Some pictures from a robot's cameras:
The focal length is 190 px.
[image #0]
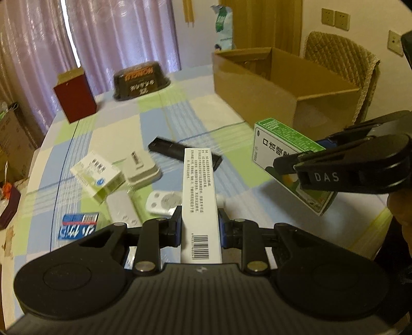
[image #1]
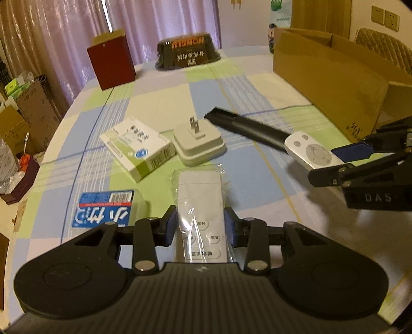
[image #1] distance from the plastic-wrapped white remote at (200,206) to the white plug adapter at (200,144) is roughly 11 centimeters
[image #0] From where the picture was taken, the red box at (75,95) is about 48 centimeters away.
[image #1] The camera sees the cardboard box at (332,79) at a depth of 25 centimeters.
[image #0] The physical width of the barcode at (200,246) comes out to 1 centimeter.
